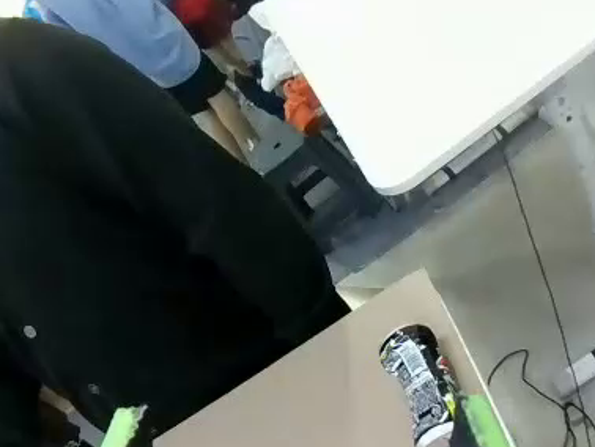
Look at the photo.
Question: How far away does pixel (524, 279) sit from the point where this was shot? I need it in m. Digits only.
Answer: 1.512

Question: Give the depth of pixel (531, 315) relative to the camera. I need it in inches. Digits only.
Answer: 56.1

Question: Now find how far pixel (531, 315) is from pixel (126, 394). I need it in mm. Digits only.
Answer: 1151

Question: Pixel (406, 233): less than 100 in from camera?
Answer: yes

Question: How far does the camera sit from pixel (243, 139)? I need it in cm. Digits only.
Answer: 209.9

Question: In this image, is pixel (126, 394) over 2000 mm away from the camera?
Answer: no

